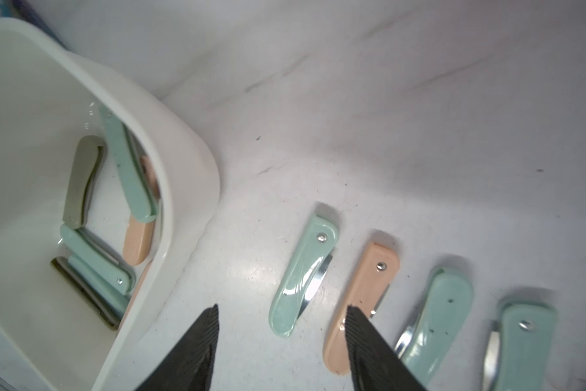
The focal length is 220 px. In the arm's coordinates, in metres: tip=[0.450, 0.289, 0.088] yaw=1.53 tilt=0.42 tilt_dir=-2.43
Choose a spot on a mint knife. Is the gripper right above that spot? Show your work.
Mint knife: at (301, 270)
Spot straight below the gripper: (307, 260)
Gap right in the picture ~ -0.005 m
Gap up in the picture ~ -0.009 m
Picture right, in the arm's axes = (cos(yaw), sin(yaw)) = (cos(1.53), sin(1.53)) = (0.041, 0.999)
Picture up, in the arm's axes = (-sin(yaw), cos(yaw)) = (-0.999, 0.041)
Move = gap right * picture right + gap up * picture up = -0.005 * (0.041, 0.999) + (-0.009) * (-0.999, 0.041) = (0.009, -0.005) m
New position = tip + move = (0.450, 0.289) + (0.009, -0.005) = (0.459, 0.284) m
Distance to move = sqrt(0.009**2 + (-0.005)**2) = 0.010 m
Lined up (within 0.02 m)? 0.010 < 0.02, so yes
